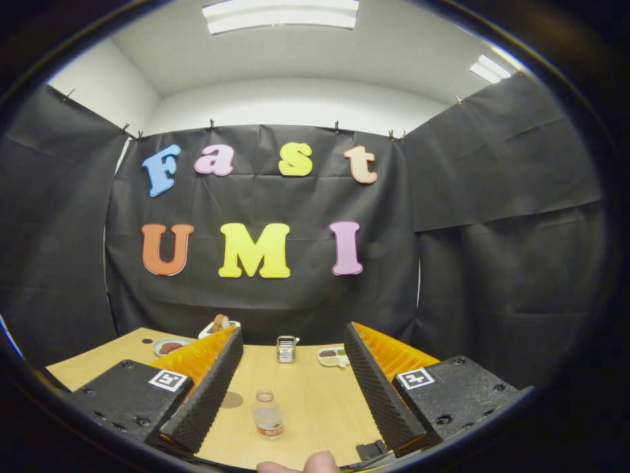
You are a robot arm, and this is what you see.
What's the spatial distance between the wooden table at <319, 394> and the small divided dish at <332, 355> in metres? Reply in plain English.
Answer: The real-world distance between the wooden table at <319, 394> and the small divided dish at <332, 355> is approximately 0.266 m.
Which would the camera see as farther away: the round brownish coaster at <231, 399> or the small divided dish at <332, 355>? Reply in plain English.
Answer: When the round brownish coaster at <231, 399> and the small divided dish at <332, 355> are compared by camera distance, the farther is the small divided dish.
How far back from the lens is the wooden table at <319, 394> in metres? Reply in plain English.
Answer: The wooden table at <319, 394> has a depth from the camera of 0.475 m.
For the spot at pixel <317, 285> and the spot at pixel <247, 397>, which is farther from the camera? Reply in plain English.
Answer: Of the spot at pixel <317, 285> and the spot at pixel <247, 397>, the camera is farther from the spot at pixel <317, 285>.
